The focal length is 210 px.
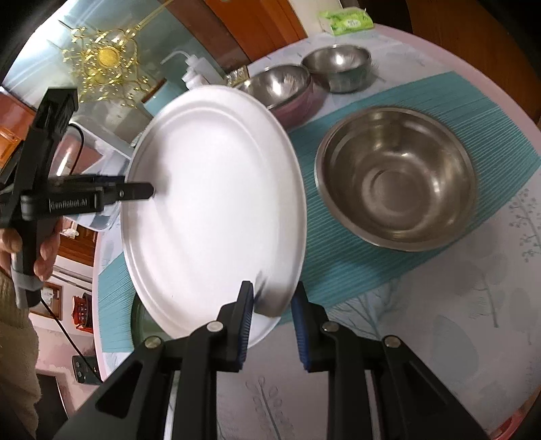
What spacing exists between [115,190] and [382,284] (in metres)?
0.245

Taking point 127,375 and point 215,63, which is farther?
point 215,63

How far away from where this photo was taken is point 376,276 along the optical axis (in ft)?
0.542

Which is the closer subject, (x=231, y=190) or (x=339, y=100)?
(x=231, y=190)

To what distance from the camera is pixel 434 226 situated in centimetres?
13.7

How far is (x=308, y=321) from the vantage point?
81 mm

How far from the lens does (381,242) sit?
12.7 centimetres

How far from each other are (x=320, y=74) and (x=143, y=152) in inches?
9.62

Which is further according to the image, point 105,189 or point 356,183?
point 356,183

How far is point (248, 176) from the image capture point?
124mm

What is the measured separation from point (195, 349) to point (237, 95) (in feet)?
0.437

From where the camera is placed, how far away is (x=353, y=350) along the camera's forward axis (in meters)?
0.060

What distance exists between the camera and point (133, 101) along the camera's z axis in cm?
44.6

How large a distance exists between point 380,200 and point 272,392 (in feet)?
0.732

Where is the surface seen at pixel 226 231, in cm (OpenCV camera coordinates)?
(-3.1, -0.1, 14.1)

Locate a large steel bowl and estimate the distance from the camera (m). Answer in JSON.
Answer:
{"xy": [396, 179], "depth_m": 0.181}

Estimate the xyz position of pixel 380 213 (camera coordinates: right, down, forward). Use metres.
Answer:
(0.106, -0.019, 0.180)

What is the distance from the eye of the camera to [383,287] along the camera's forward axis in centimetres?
15.9
